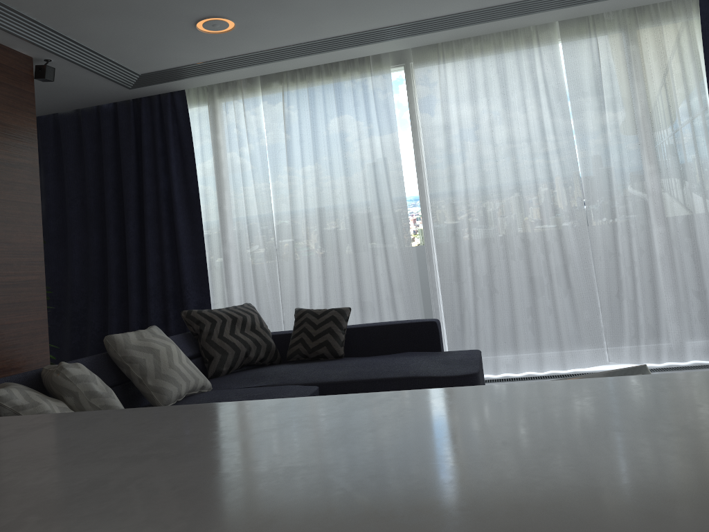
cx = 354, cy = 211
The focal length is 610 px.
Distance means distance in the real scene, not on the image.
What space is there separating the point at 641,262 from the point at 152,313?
3.82 m

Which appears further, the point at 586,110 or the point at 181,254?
the point at 181,254

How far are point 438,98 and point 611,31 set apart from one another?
1345 mm

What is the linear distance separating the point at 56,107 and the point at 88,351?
2.11 metres

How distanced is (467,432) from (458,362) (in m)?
3.22

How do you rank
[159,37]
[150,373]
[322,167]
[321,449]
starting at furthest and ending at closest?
[322,167] → [159,37] → [150,373] → [321,449]

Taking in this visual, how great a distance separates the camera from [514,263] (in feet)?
14.9

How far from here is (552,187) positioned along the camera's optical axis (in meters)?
4.46

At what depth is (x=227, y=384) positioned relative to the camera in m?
3.51

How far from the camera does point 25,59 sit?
4.10 metres

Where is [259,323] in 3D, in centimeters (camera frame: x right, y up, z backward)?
(-64, -76, -415)

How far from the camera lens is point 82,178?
5.38 metres

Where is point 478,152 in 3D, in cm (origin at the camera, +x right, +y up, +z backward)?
(94, 45, -461)

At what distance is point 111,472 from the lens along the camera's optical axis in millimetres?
389

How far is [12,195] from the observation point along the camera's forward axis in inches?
151

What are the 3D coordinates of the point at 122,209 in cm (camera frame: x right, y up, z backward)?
(-201, 2, -530)

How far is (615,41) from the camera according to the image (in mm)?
4526

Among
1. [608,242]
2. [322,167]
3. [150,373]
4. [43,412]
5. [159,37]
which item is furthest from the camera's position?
[322,167]

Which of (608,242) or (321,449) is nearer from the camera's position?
(321,449)

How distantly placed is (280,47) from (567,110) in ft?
7.09

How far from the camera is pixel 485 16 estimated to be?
431 centimetres

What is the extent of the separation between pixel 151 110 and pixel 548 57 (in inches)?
130

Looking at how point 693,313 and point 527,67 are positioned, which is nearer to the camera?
point 693,313
